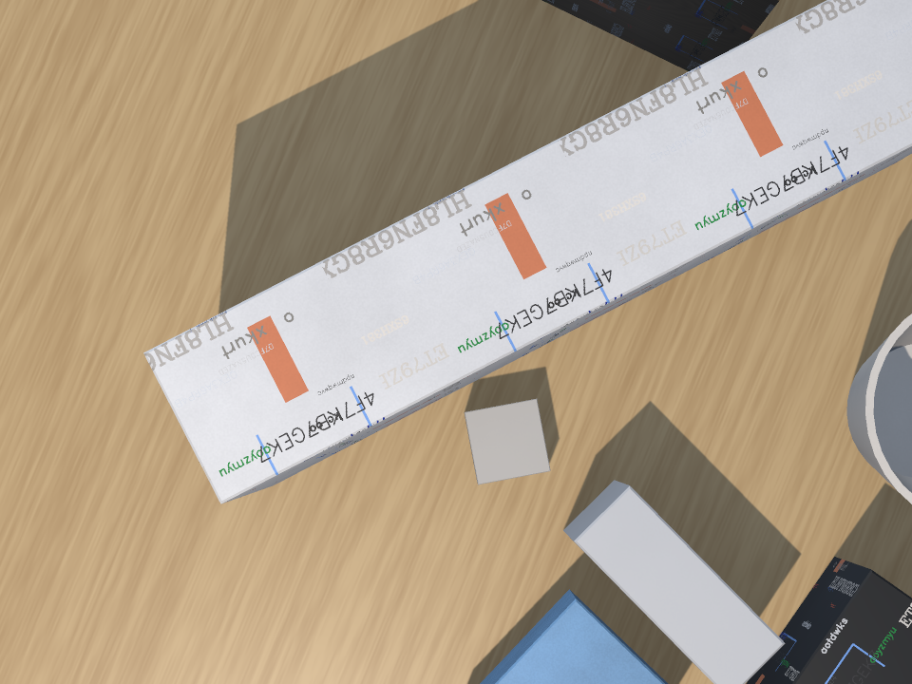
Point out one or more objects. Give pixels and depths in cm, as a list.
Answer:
- block [507,442]: 77.8 cm

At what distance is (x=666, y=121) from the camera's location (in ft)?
2.06

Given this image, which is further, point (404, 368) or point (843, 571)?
point (843, 571)

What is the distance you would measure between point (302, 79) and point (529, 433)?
0.18 m

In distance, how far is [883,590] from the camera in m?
0.73

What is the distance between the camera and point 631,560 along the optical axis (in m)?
0.73

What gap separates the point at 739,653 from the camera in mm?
731

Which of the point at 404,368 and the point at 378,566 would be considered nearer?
the point at 404,368

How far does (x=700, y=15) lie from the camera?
718 mm

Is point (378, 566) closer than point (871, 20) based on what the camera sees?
No

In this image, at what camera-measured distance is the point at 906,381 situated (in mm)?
805

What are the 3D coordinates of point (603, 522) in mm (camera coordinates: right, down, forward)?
(56, 68, 733)

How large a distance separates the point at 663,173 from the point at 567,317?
5.6cm

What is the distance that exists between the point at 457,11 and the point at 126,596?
281 mm

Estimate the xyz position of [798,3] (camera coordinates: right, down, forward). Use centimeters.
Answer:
(14.4, -14.3, 81.6)

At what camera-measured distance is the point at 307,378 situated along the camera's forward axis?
626 mm

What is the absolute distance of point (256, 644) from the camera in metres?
0.80

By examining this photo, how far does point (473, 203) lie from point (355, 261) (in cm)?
4.3
